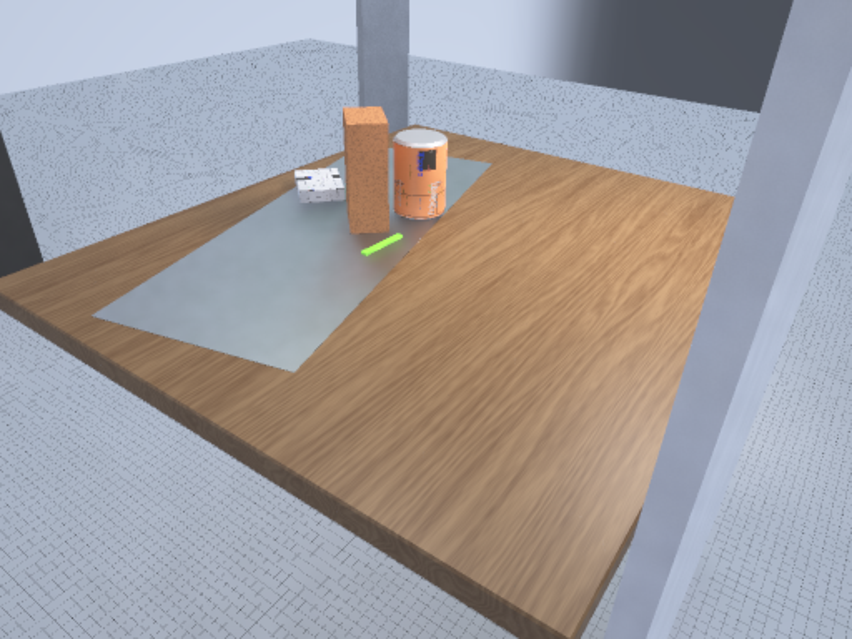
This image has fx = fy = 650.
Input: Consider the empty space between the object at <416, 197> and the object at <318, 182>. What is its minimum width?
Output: about 3.1 inches
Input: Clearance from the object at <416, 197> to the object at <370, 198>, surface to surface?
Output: about 0.6 inches
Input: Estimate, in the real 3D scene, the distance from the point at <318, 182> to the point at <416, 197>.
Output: about 7.0 inches
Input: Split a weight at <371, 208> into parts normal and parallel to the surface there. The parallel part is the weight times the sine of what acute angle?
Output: about 90 deg
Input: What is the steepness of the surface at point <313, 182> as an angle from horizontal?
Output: about 1 deg
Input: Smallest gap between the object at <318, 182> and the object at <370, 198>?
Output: about 1.6 inches
